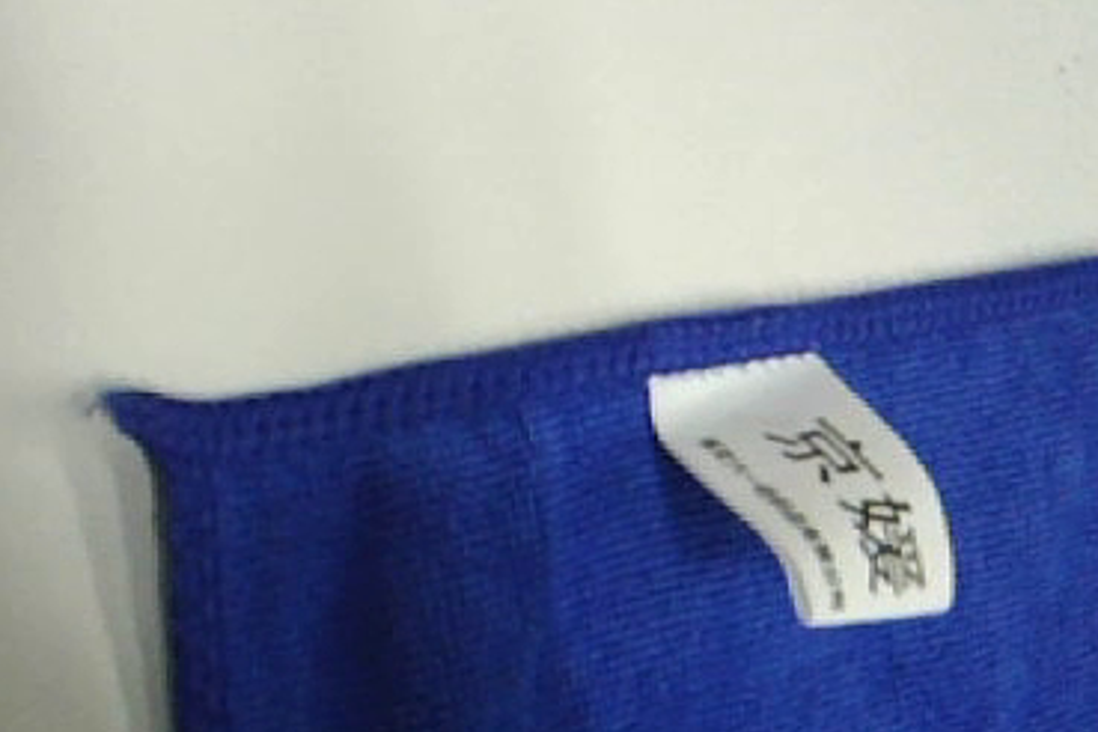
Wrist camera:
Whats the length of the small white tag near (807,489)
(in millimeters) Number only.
33

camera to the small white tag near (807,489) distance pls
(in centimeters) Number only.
14.6

